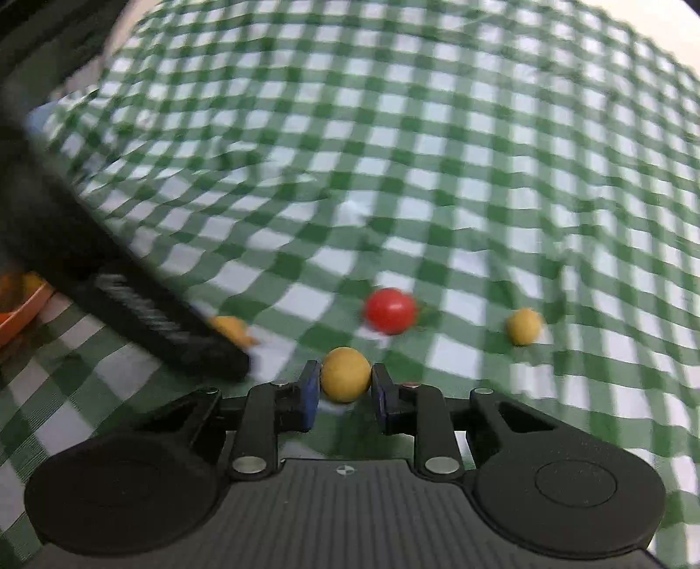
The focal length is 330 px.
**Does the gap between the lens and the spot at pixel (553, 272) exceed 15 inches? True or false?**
False.

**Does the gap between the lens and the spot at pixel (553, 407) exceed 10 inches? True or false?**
False.

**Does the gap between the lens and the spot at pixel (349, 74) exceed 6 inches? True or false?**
True.

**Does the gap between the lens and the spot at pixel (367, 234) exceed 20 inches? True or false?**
False.

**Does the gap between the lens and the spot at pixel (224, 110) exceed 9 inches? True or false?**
True.

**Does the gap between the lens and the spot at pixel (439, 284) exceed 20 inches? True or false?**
False.

